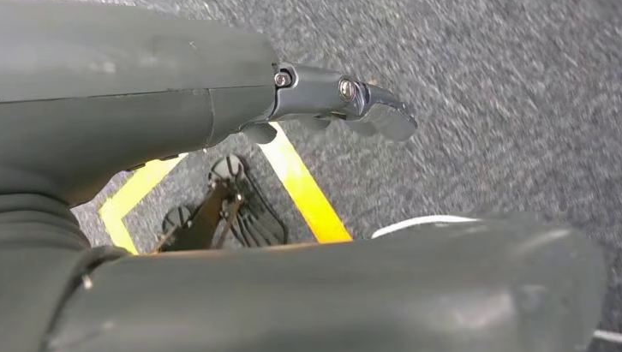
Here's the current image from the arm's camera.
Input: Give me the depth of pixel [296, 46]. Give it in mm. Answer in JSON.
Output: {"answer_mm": 700}
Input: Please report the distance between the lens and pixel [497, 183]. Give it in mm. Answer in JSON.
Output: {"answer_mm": 582}
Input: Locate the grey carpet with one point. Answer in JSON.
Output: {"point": [485, 68]}
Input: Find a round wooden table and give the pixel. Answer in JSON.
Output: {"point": null}
